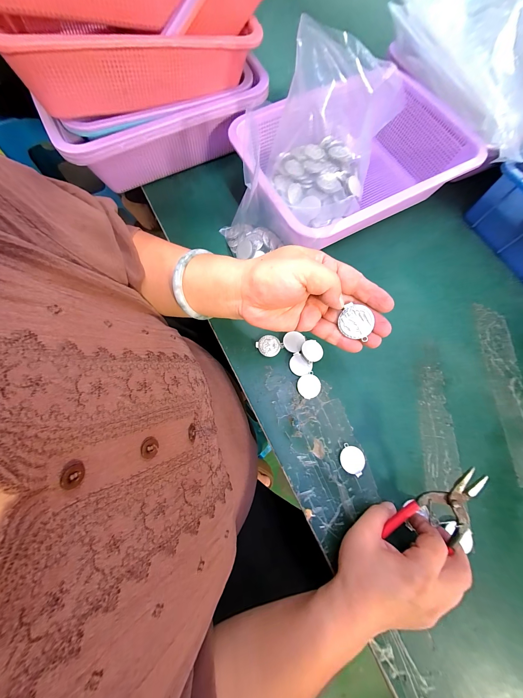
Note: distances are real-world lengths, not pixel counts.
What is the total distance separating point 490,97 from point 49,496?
1.974ft

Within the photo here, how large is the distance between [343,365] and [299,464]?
0.447 feet

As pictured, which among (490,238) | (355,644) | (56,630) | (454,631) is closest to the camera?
(56,630)

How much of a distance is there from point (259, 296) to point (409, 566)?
260 mm

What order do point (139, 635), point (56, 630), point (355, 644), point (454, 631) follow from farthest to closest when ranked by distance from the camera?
point (454, 631)
point (355, 644)
point (139, 635)
point (56, 630)

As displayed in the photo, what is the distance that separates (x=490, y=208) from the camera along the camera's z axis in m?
0.350

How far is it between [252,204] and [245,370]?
0.748 ft

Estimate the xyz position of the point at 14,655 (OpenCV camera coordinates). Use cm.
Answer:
(-10.7, 13.3, 10.4)

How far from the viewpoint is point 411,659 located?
0.768ft

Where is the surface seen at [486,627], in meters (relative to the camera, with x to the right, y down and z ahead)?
(0.226, 0.279, 0.241)

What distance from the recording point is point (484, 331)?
335 millimetres

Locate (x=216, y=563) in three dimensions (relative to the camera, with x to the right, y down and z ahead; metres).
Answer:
(-0.036, 0.170, 0.190)

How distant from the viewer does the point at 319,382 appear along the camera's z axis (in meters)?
0.304

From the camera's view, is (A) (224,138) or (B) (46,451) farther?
(A) (224,138)

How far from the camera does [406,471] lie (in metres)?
0.281

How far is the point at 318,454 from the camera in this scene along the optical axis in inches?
11.21

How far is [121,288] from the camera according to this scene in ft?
0.654

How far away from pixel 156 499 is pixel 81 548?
0.144ft

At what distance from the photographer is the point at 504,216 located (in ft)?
1.119

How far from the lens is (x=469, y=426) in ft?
0.976

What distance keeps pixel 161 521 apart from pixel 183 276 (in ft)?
0.635

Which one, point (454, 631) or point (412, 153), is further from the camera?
point (412, 153)

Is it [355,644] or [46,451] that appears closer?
[46,451]
